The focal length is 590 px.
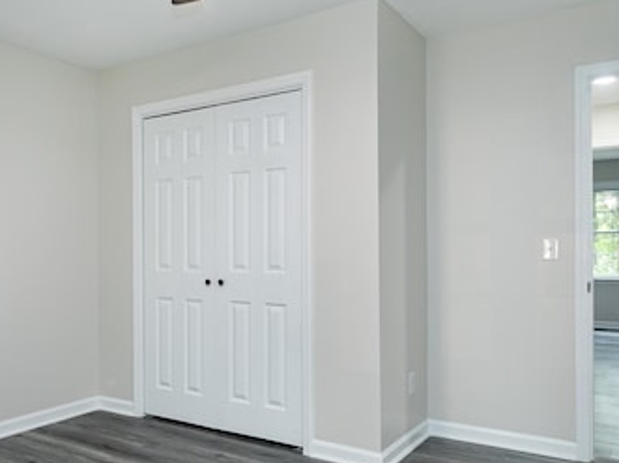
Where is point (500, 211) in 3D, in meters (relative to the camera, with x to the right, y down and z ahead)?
(1.08, -0.11, 3.54)

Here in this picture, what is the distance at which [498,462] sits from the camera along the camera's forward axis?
10.6 ft

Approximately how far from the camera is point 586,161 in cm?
333

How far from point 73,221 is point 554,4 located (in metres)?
3.20

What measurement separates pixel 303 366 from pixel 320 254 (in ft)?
2.09

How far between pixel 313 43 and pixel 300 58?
0.11 meters

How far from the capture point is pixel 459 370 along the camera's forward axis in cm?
361

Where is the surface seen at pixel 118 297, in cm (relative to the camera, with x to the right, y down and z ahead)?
(-135, 47, 407)

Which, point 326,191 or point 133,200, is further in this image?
point 133,200

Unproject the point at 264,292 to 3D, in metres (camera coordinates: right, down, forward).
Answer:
(-0.27, 0.36, 3.48)

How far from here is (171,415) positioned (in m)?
3.83

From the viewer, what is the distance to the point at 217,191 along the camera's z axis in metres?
3.65

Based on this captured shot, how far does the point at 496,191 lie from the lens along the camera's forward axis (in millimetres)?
3544

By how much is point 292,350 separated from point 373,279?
659 millimetres

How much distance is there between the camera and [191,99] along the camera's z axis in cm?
373

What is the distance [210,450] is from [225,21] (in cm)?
245

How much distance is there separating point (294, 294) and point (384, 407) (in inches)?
30.5

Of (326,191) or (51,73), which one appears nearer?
(326,191)

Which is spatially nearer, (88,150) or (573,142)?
(573,142)

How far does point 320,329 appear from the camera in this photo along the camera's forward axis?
326 cm

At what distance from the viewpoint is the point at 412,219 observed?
11.5 feet
